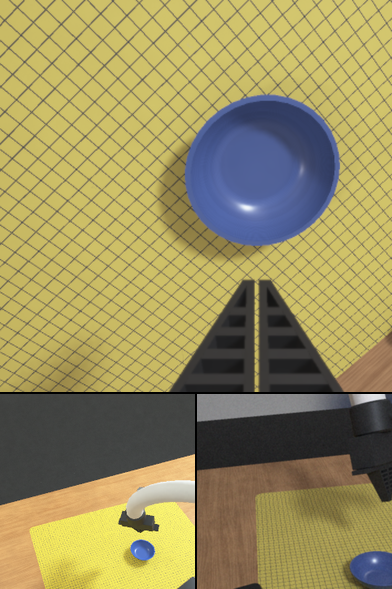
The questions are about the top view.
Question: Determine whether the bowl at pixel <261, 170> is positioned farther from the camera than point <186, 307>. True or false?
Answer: false

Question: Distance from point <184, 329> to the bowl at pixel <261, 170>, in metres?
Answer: 0.125 m

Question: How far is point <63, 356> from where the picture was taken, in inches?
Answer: 10.5 in

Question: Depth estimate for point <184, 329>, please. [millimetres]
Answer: 266 mm

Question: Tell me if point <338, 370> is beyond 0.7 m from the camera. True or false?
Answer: false

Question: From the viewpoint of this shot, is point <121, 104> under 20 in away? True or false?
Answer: true

